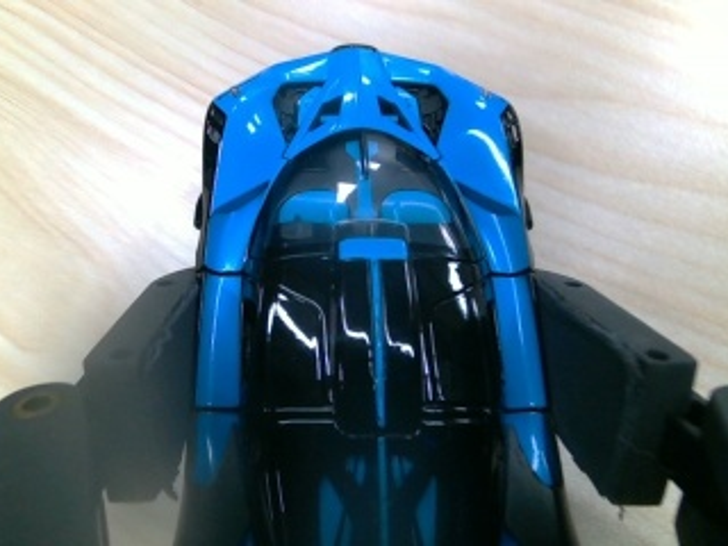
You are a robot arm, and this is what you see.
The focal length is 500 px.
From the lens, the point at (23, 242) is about five inches away.
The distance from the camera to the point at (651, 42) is six inches.
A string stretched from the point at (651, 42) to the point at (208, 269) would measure six inches.
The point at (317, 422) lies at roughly three inches from the camera.
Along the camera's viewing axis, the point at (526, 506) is three inches out.
